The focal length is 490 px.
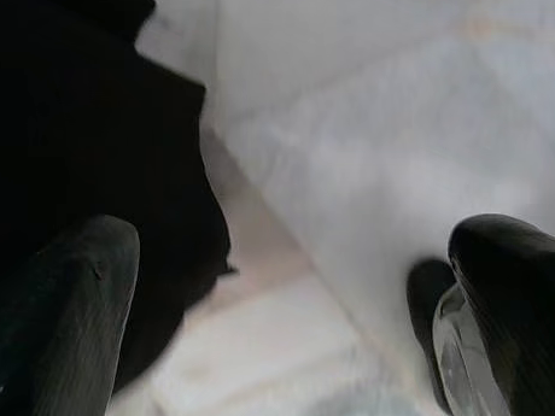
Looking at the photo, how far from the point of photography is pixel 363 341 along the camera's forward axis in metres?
0.644

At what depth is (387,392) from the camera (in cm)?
64.0

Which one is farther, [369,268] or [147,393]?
[147,393]

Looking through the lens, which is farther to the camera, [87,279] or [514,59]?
[514,59]

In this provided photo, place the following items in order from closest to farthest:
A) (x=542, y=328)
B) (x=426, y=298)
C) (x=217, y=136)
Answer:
(x=542, y=328), (x=426, y=298), (x=217, y=136)

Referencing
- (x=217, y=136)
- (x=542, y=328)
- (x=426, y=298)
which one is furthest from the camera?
(x=217, y=136)

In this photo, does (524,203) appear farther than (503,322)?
Yes

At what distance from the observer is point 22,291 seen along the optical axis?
6.5cm

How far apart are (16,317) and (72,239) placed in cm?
2.2

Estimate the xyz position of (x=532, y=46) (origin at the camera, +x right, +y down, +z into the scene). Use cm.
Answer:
(30.5, -19.4, 59.7)

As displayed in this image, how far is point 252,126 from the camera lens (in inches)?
26.28

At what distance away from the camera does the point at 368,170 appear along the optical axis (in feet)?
2.088

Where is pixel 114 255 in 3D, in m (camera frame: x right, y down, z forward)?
(-0.028, 0.008, 0.083)

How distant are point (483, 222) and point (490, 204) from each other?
556 millimetres

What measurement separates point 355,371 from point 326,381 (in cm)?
4.1

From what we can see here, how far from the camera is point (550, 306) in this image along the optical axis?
0.069 meters

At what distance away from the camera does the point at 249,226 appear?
26.44 inches

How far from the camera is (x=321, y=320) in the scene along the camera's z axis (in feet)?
2.146

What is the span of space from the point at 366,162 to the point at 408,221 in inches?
3.60

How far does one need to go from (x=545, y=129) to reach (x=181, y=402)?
0.599 metres

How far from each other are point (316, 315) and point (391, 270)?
114mm

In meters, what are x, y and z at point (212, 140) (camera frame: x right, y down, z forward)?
(-0.089, -0.093, 0.681)

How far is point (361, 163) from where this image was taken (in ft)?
2.094
